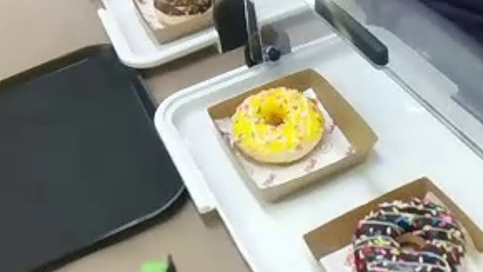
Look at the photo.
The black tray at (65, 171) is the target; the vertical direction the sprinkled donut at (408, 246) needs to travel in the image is up.
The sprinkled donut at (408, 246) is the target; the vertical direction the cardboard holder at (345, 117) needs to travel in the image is down.
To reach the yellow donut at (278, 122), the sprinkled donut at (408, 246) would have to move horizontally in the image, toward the left.
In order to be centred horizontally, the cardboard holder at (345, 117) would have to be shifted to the left.
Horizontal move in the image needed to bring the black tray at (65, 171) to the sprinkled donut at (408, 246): right.
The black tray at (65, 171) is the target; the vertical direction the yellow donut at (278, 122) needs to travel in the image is down.
